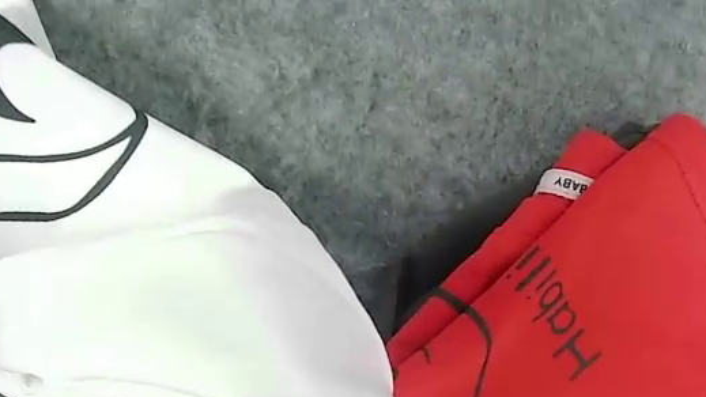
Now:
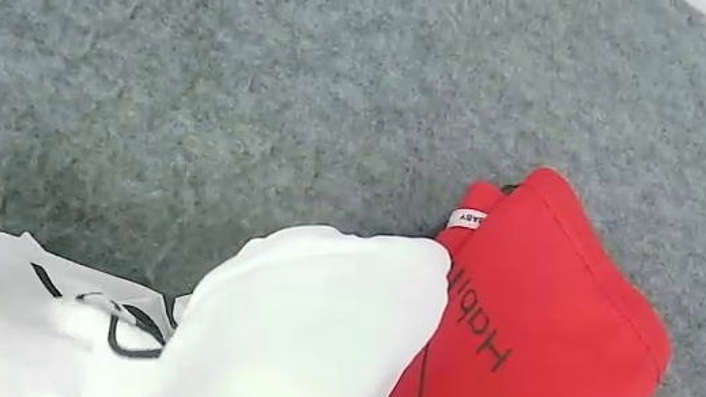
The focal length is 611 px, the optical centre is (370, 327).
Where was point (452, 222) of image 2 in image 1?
[543, 186]
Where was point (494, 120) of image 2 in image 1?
[626, 25]
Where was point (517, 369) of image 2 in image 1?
[603, 379]
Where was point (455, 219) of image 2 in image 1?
[547, 183]
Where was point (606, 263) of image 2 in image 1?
out of view
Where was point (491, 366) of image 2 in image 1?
[570, 374]
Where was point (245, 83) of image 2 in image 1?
out of view
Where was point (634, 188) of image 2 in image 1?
out of view
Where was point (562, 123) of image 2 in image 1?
out of view
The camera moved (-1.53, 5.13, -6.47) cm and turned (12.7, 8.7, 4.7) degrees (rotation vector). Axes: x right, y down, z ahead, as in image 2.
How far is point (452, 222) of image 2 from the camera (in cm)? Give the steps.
Same point in image 1: (543, 186)
Lens distortion: small
With the camera's turn undone = (543, 186) rotated by (-12.7, -8.7, -4.7) degrees = (437, 317)
Disparity in y = 317 − 222 = 95 px
Pixels from centre = 317 − 327 = -10 px
Depth = (focal length × move down − pixels from centre × move ahead) / disparity = (611 × 5.13 − (-10) × (-6.47)) / 95 = (3134.43 − 64.7) / 95 = 3069.73 / 95 = 32.3 cm
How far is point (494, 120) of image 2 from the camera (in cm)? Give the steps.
Same point in image 1: (626, 25)
Lens distortion: small
With the camera's turn undone = (626, 25) rotated by (-12.7, -8.7, -4.7) degrees = (490, 175)
Disparity in y = 175 − 120 = 55 px
Pixels from centre = 175 − 327 = -152 px
Depth = (focal length × move down − pixels from centre × move ahead) / disparity = (611 × 5.13 − (-152) × (-6.47)) / 55 = (3134.43 − 983.44) / 55 = 2150.99 / 55 = 39.1 cm
